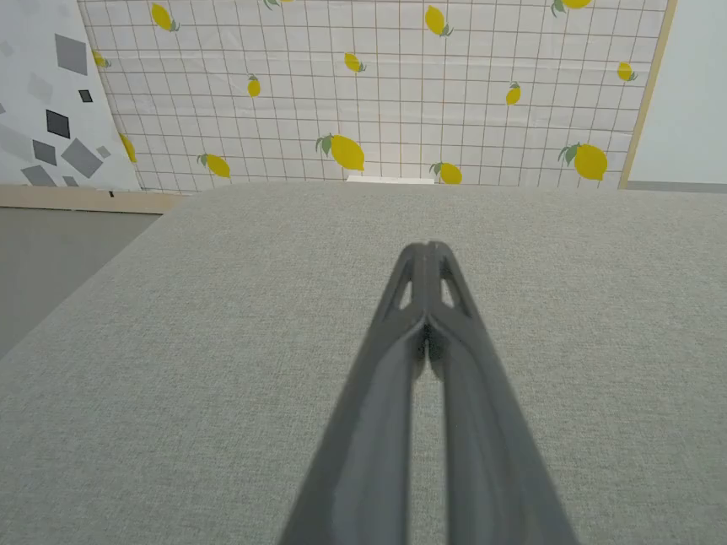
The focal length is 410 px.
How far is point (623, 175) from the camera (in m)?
0.994
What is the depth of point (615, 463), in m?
0.208
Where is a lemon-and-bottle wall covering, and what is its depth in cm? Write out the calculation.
Pixel: (435, 58)
Edge pixels: (97, 65), (650, 65)
Apparent span = 650 - 97 = 553 px
Physical span: about 124.1 cm
Distance = focal length * physical span / apparent span = 410 * 124.1 / 553 = 92.0 cm
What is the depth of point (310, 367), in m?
0.263
